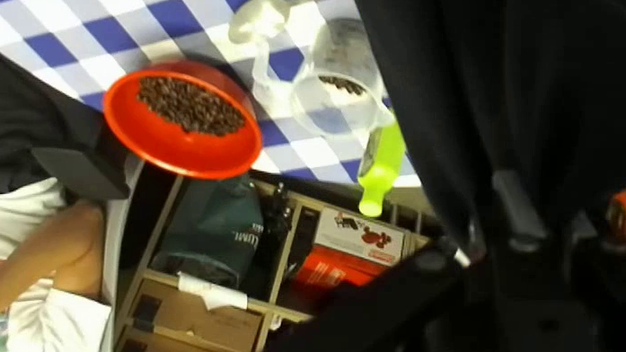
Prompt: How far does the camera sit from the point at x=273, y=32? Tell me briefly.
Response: 622 mm.

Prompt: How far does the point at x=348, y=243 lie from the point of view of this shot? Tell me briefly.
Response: It's 2185 mm away.

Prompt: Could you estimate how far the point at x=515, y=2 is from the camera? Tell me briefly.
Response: Close to 173 mm.

